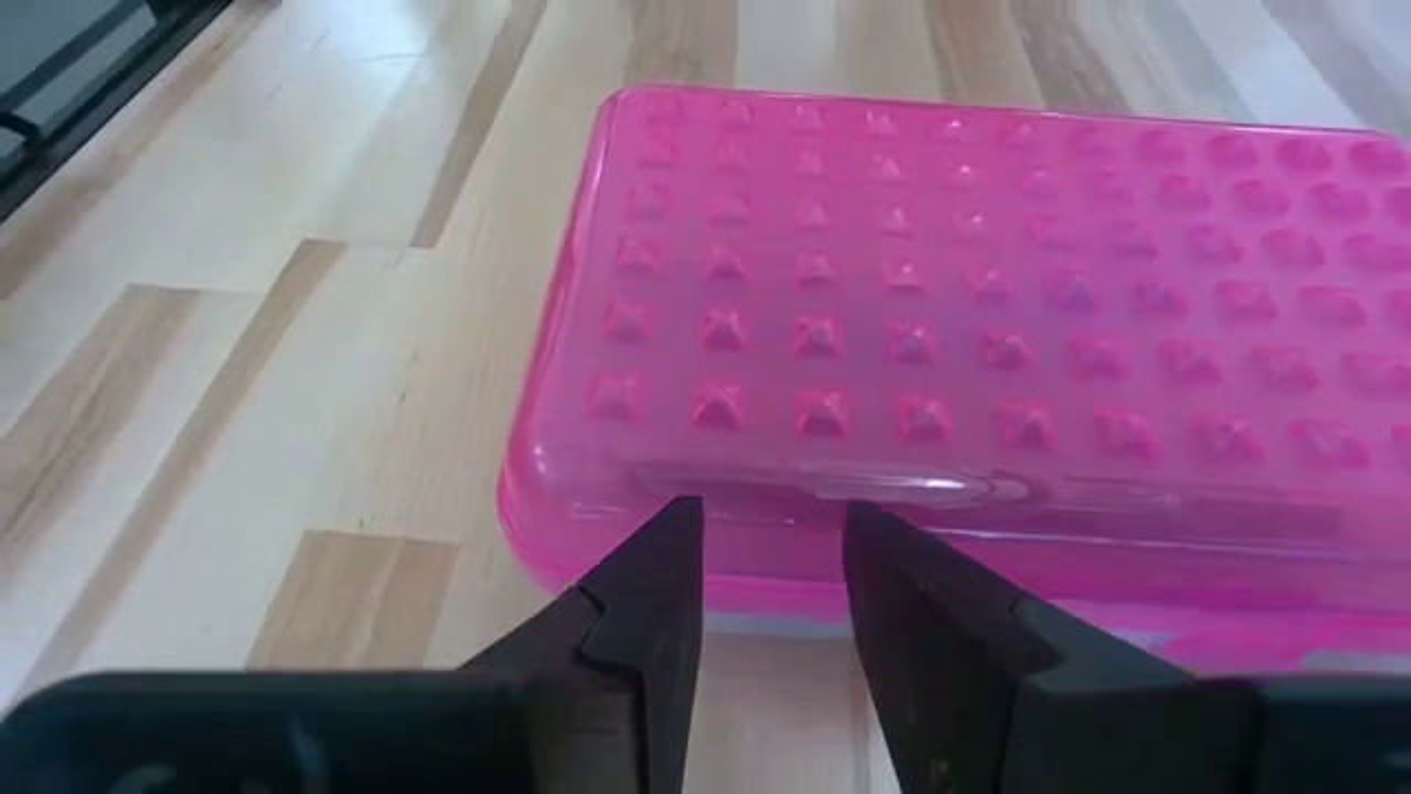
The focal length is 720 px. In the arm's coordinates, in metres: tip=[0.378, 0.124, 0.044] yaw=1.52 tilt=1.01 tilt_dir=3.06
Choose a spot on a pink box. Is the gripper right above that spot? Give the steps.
Pink box: at (1030, 327)
Going straight down, the gripper lands at: (767, 561)
Offset right in the image ≈ 0.050 m
Offset up in the image ≈ 0.042 m
Image right, in the arm's axes = (cos(yaw), sin(yaw)) = (cos(1.52), sin(1.52)) = (0.051, 0.999)
Image up, in the arm's axes = (-sin(yaw), cos(yaw)) = (-0.999, 0.051)
Move = offset right · image right + offset up · image up = 0.050 · (0.051, 0.999) + 0.042 · (-0.999, 0.051) = (-0.039, 0.052) m
Target = tip + move = (0.378, 0.124) + (-0.039, 0.052) = (0.339, 0.176) m
Distance to move = √((-0.039)² + 0.052²) = 0.065 m
Lined up (within 0.02 m)? 0.065 ≥ 0.02, so no
